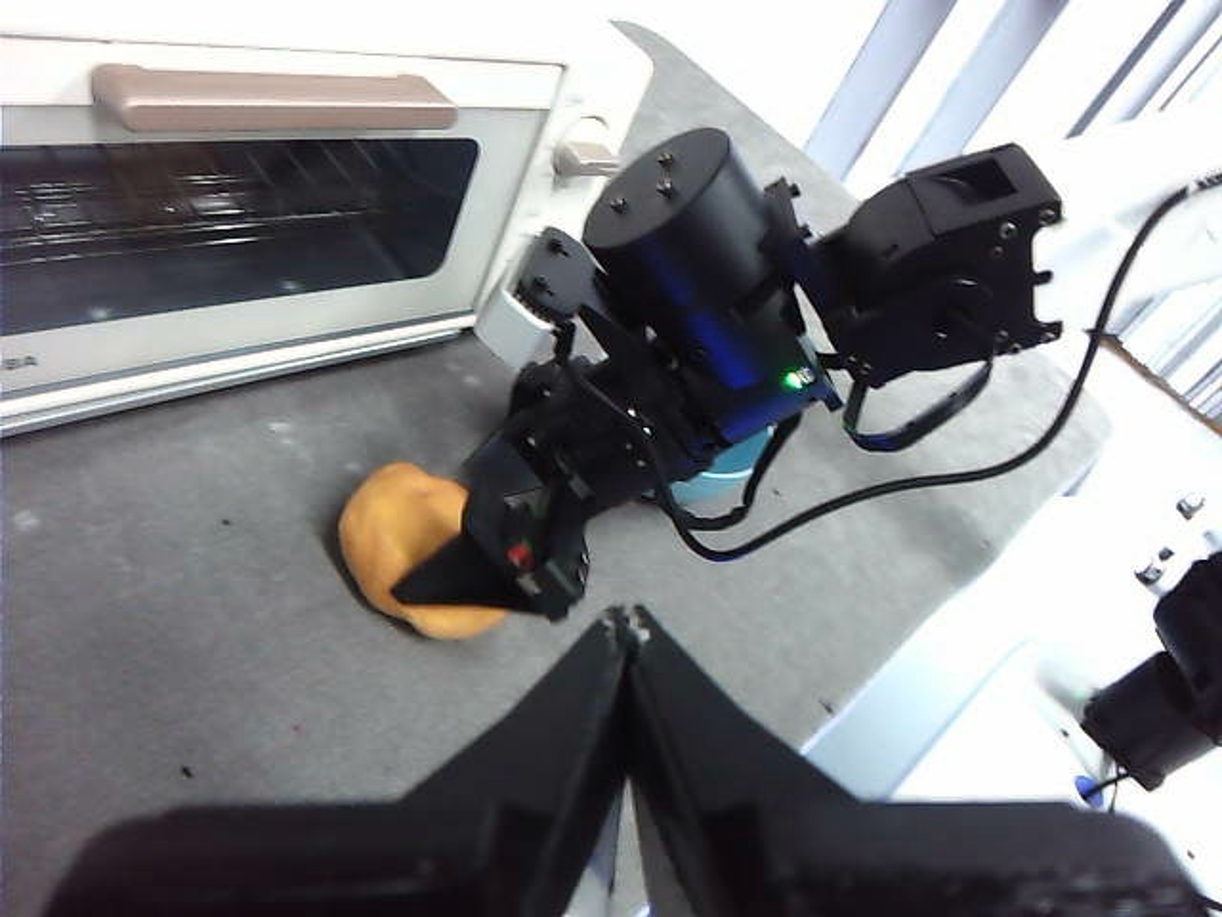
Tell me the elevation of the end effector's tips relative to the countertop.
26.2 cm
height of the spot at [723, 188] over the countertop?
24.5 cm
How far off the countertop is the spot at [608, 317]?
18.2 cm
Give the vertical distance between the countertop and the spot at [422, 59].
20.0 cm
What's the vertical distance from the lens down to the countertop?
36.1 cm
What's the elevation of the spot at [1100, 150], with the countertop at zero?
29.8 cm
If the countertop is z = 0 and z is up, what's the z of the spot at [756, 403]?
17.3 cm
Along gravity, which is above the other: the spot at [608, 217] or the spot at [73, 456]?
The spot at [608, 217]
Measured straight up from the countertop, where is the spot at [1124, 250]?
27.8 cm
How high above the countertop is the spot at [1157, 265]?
27.8 cm
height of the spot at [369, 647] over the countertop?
0.0 cm
